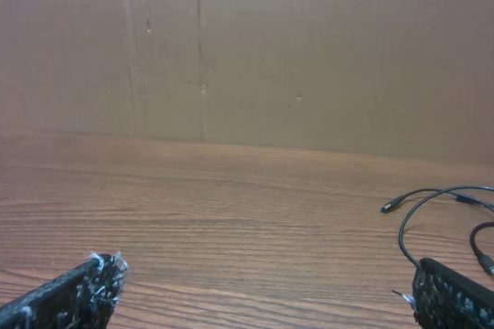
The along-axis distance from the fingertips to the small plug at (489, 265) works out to 19.0 centimeters.
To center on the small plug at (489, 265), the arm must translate right.
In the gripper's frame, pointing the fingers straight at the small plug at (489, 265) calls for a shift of 25.2 centimeters to the right and 17.8 centimeters down.
